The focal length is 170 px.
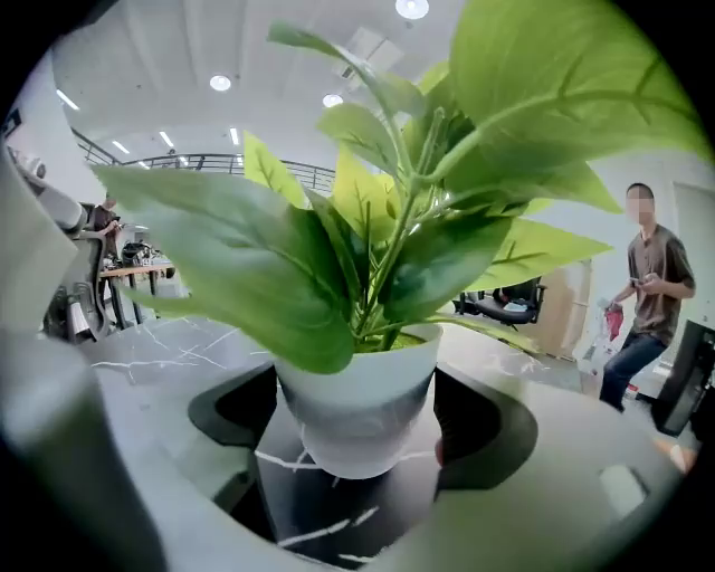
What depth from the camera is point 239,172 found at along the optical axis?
382.0 centimetres

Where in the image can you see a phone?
[635, 280]

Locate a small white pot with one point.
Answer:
(355, 394)
